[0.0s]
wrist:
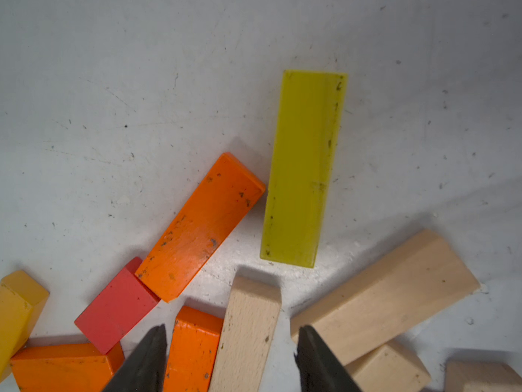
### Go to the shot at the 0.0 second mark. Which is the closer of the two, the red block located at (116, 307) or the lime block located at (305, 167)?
the lime block

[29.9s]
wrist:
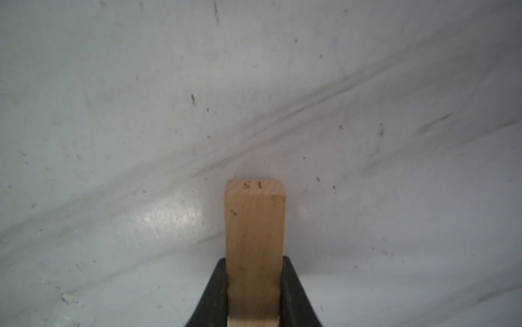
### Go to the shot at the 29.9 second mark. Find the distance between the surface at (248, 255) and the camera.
76 millimeters

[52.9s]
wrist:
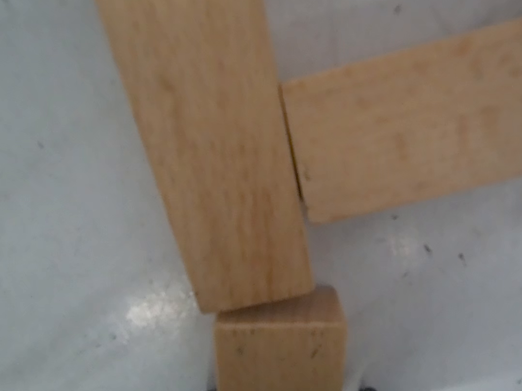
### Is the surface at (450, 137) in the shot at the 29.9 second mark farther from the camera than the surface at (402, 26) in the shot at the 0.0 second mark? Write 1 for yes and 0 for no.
0

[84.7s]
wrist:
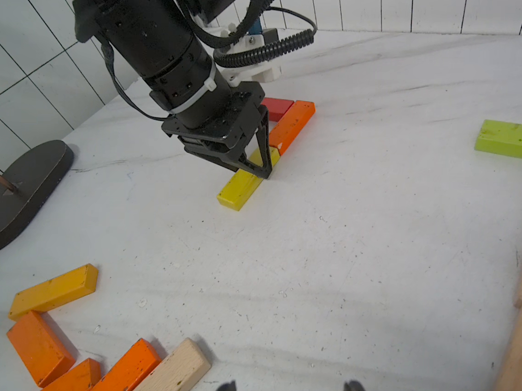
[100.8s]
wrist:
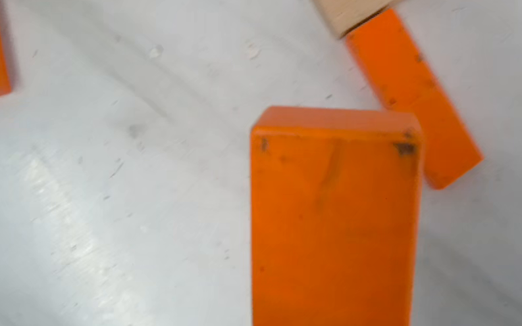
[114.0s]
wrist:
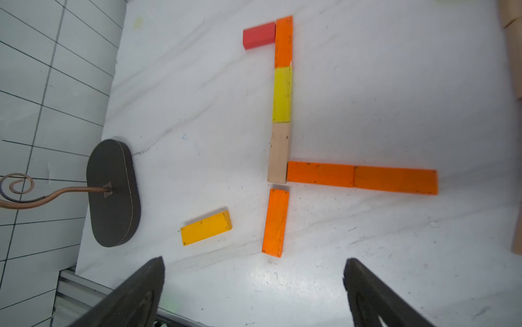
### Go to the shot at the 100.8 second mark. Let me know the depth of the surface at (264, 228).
81 millimeters

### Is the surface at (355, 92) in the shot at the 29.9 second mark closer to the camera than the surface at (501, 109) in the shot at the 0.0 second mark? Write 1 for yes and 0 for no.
1

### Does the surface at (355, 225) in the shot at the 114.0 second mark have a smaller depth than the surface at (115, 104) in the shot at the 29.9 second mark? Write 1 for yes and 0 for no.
0

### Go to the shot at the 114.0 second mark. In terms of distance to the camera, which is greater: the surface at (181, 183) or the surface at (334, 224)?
the surface at (181, 183)

